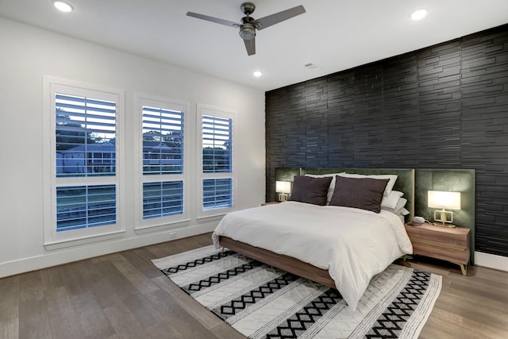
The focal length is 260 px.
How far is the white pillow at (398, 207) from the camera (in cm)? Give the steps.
Endpoints: (382, 209), (407, 209)
Physical span: about 35.2 cm
Span in pixels = 407 - 382 = 25 px
Depth = focal length * physical span / span in pixels = 260 * 35.2 / 25 = 366.1 cm
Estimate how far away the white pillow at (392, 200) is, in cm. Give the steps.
Endpoints: (381, 206), (403, 193)
Physical span: about 35.5 cm
Span in pixels = sqrt((403 - 381)^2 + (206 - 193)^2) = 26 px
Depth = focal length * physical span / span in pixels = 260 * 35.5 / 26 = 355.0 cm
